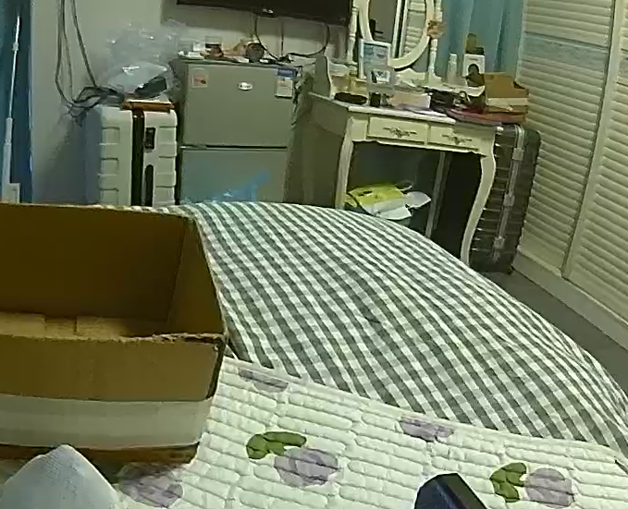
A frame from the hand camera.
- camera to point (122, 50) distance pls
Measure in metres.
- 1.813 m or so.
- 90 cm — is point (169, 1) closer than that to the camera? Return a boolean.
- False
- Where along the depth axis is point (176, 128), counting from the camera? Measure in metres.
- I'd say 1.846 m.
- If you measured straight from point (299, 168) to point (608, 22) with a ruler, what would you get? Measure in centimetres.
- Best guess: 156.2 cm.
